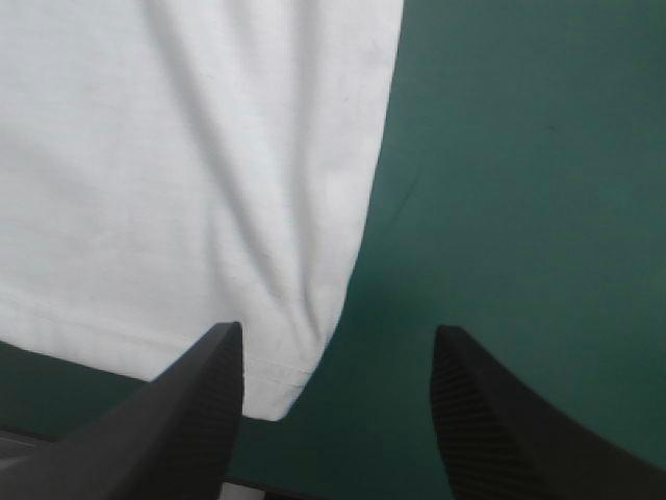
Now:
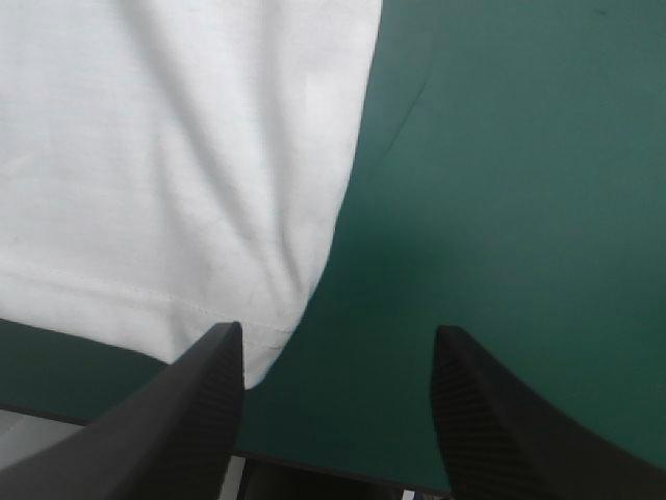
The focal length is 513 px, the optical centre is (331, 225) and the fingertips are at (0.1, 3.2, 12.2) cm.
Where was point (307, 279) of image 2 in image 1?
[325, 330]
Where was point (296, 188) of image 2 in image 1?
[317, 256]
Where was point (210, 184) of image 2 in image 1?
[250, 254]
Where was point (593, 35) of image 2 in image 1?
[549, 146]
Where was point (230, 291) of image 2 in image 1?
[262, 339]
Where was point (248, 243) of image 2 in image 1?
[277, 300]
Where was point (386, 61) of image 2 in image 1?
[387, 163]
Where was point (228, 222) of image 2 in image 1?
[262, 283]
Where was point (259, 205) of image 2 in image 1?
[287, 270]
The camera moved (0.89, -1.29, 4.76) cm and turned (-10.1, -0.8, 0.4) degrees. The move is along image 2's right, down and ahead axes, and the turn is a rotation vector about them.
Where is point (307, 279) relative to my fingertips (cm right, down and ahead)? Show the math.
Same point in image 1: (325, 330)
Lens distortion: small
With the camera's turn undone = (325, 330) rotated by (10.1, 0.8, -0.4) degrees = (333, 238)
Parallax in y = 238 - 279 = -41 px
Pixels from centre = 238 - 225 = 13 px
Depth = (focal length × move down - pixels from centre × move ahead) / parallax = (513 × (-1.29) - 13 × 4.76) / (-41) = (-661.77 - 61.88) / (-41) = -723.65 / (-41) = 17.6 cm
Right of the camera = (x - centre x) × depth / focal length = (307 - 331) × 17.6 / 513 = -0.8 cm
Down from the camera = (y - centre y) × depth / focal length = (279 - 225) × 17.6 / 513 = 1.9 cm
Offset = (right, down, depth) - fingertips = (-0.8, 1.9, 17.6) - (0.1, 3.2, 12.2) = (-0.9, -1.3, 5.4) cm
Between the fingers? no
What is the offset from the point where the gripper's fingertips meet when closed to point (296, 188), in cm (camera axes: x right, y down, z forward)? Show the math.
Same point in image 1: (317, 256)
Lens distortion: small
With the camera's turn undone = (317, 256) rotated by (10.1, 0.8, -0.4) degrees = (324, 165)
Parallax in x = 324 - 296 = 28 px
Pixels from centre = 324 - 331 = -7 px
Depth = (focal length × move right - pixels from centre × move ahead) / parallax = (513 × 0.89 - (-7) × 4.76) / 28 = (456.57 - (-33.32)) / 28 = 489.89 / 28 = 17.5 cm
Right of the camera = (x - centre x) × depth / focal length = (296 - 331) × 17.5 / 513 = -1.2 cm
Down from the camera = (y - centre y) × depth / focal length = (188 - 225) × 17.5 / 513 = -1.3 cm
Offset = (right, down, depth) - fingertips = (-1.2, -1.3, 17.5) - (0.1, 3.2, 12.2) = (-1.3, -4.5, 5.3) cm
Between the fingers? no
